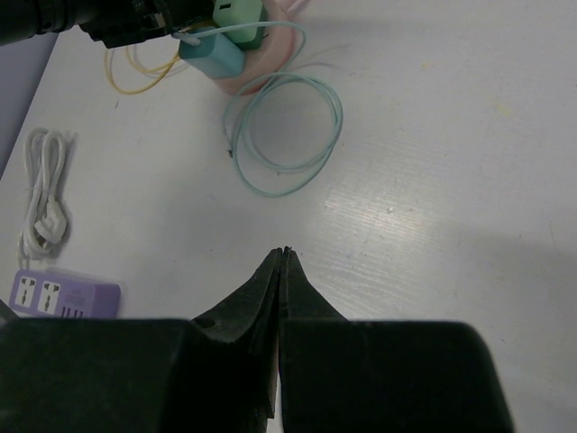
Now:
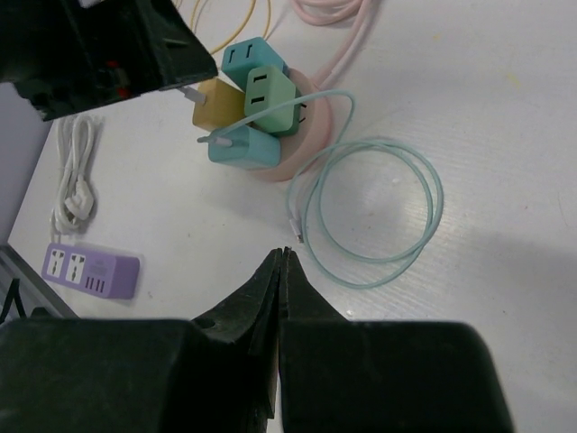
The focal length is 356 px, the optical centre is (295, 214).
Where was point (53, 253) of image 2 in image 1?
[22, 281]
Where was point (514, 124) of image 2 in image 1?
[505, 152]
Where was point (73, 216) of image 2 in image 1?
[44, 241]
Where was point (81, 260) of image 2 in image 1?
[55, 288]
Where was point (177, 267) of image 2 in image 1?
[162, 294]
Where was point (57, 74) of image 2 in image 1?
moved
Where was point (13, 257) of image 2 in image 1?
out of view
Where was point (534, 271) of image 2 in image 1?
[530, 297]
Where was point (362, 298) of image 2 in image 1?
hidden
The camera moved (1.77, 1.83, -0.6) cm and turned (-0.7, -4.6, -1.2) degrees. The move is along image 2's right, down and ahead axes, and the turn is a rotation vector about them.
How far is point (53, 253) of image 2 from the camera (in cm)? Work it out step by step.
In image 1: (22, 281)
Lens distortion: small
With the camera's turn undone = (22, 281) rotated by (0.7, 4.6, 1.2) degrees = (64, 268)
Shift in y = 268 - 253 = 15 px
Pixels from centre = 268 - 214 = 54 px
Depth = (focal length * move down - pixels from centre * move ahead) / shift = (356 * 1.83 - 54 * (-0.6)) / 15 = (651.48 - (-32.4)) / 15 = 683.88 / 15 = 45.6 cm
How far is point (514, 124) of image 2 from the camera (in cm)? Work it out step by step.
In image 1: (505, 152)
Lens distortion: small
With the camera's turn undone = (505, 152) rotated by (0.7, 4.6, 1.2) degrees = (547, 149)
Shift in x = 547 - 514 = 33 px
Pixels from centre = 547 - 295 = 252 px
Depth = (focal length * move right - pixels from centre * move ahead) / shift = (356 * 1.77 - 252 * (-0.6)) / 33 = (630.12 - (-151.2)) / 33 = 781.32 / 33 = 23.7 cm
